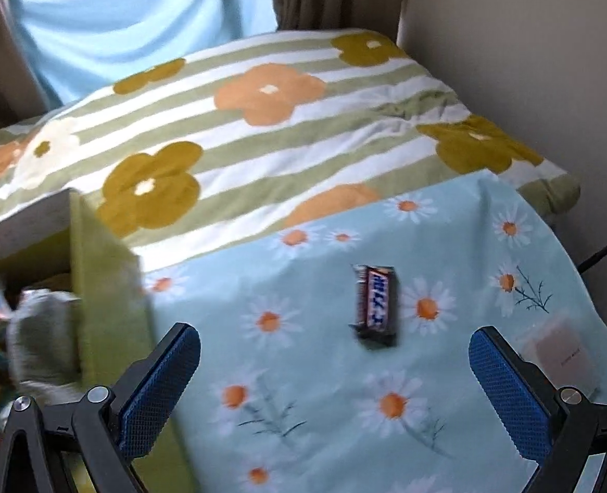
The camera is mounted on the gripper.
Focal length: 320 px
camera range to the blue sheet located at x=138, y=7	88 centimetres
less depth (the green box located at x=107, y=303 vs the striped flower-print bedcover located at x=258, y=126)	the green box
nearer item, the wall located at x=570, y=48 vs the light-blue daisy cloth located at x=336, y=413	the light-blue daisy cloth
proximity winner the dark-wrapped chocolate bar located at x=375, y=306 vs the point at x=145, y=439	the point at x=145, y=439
